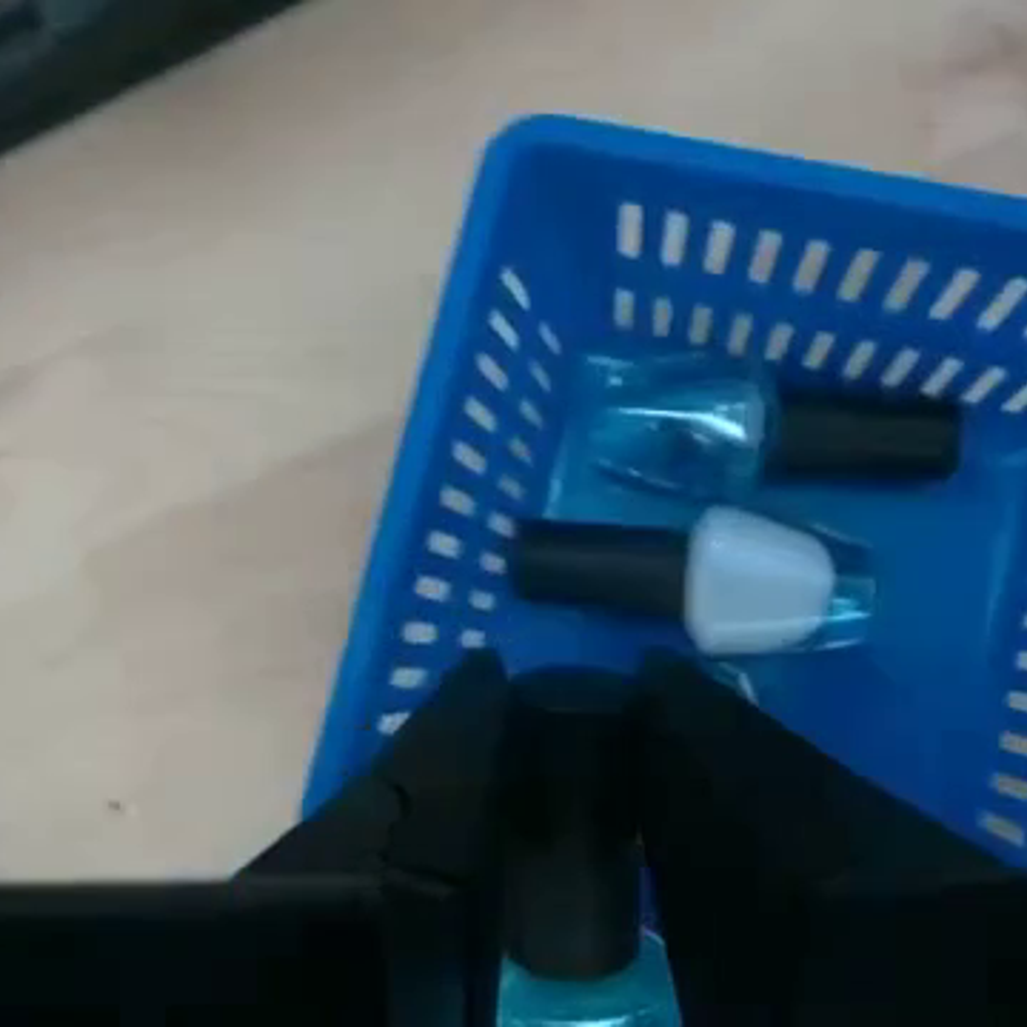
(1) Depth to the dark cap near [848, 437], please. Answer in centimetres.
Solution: 16
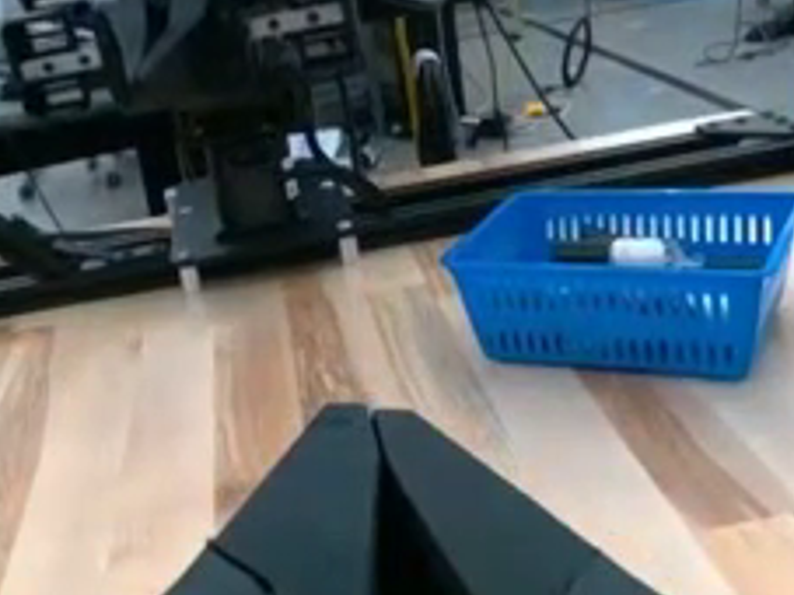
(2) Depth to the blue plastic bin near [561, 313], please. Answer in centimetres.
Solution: 53
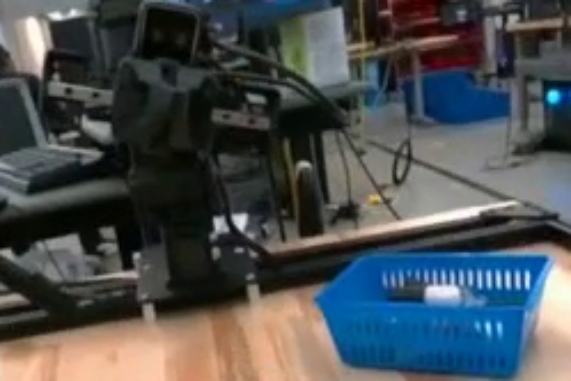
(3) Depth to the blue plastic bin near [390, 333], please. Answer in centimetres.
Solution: 53
